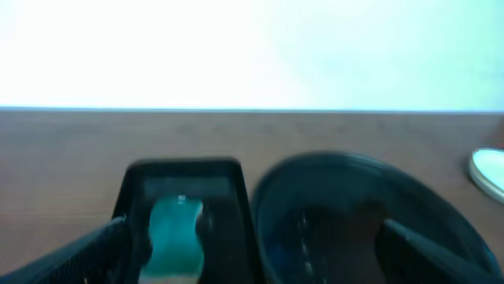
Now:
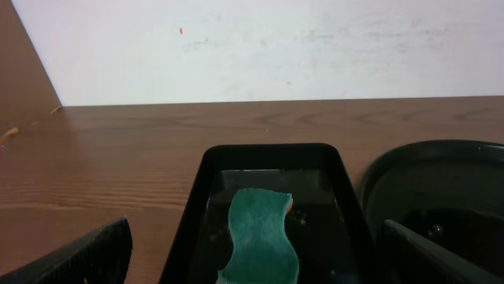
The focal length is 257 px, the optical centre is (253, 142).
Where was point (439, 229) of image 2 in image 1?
[305, 221]
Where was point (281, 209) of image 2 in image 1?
[192, 216]
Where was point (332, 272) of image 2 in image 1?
[230, 256]
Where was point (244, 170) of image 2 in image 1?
[164, 179]
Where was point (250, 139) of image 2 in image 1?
[171, 148]
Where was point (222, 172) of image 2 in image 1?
[145, 182]
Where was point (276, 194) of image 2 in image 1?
[189, 204]
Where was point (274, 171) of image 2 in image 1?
[190, 179]
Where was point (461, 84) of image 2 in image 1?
[341, 102]
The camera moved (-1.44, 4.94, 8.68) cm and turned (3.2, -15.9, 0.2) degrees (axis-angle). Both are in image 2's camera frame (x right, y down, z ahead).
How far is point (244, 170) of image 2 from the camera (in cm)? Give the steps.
Same point in image 1: (164, 179)
Lens distortion: small
Without the rotation = (164, 179) rotated by (-3.2, 15.9, -0.2) degrees = (238, 192)
Parallax in y = 192 - 170 = 22 px
Pixels from centre = 192 - 142 = 50 px
Depth = (focal length × move down - pixels from centre × move ahead) / parallax = (257 × 4.94 - 50 × 8.68) / 22 = (1269.58 - 434) / 22 = 835.58 / 22 = 38.0 cm
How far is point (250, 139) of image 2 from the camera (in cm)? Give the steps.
Same point in image 1: (171, 148)
Lens distortion: small
Without the rotation = (171, 148) rotated by (-3.2, 15.9, -0.2) degrees = (245, 162)
Parallax in y = 162 - 139 = 23 px
Pixels from centre = 162 - 142 = 20 px
Depth = (focal length × move down - pixels from centre × move ahead) / parallax = (257 × 4.94 - 20 × 8.68) / 23 = (1269.58 - 173.6) / 23 = 1095.98 / 23 = 47.7 cm
